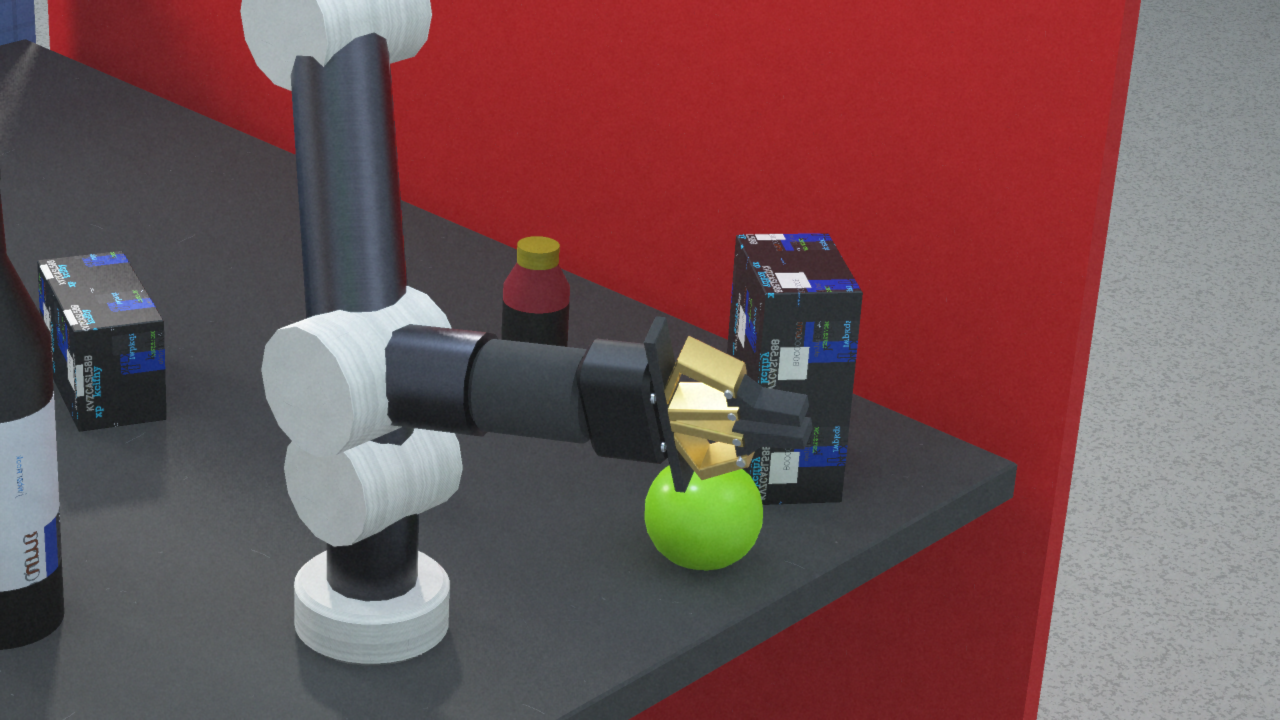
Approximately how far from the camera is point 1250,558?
11.939ft

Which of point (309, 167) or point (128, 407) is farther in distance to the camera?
point (128, 407)

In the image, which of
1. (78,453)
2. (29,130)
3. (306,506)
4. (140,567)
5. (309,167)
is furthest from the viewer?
(29,130)

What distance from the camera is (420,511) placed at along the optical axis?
1.543m

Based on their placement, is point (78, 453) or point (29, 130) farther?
point (29, 130)

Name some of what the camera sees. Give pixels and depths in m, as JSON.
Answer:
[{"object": "bottle", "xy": [536, 295], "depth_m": 1.848}]

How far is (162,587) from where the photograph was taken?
5.290 feet

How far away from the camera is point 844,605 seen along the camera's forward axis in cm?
203.5

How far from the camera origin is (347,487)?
149.4cm

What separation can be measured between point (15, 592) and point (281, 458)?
0.281 metres

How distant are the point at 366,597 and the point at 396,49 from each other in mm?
330

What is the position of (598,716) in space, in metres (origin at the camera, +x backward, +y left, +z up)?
(-1.535, 0.024, -0.210)

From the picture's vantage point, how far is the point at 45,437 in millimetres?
1505

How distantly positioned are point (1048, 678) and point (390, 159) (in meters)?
2.109

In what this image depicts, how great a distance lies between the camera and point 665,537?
1639mm

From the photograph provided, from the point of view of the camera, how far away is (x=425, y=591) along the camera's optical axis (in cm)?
155.8

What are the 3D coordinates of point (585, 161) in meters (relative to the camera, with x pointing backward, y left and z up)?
(-2.083, 0.044, 0.158)

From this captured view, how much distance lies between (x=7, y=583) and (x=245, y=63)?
2.985 ft
